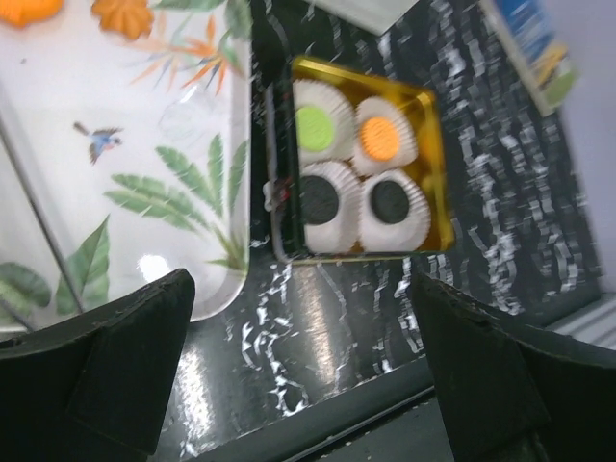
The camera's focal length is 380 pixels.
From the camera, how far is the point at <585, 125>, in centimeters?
64.3 centimeters
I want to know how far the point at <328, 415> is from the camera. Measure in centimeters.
33.8 centimeters
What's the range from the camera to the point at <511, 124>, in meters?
0.551 meters
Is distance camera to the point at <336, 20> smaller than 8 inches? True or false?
false
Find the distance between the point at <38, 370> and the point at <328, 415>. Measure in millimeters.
315 millimeters
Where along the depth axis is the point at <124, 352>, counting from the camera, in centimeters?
9.3 centimeters
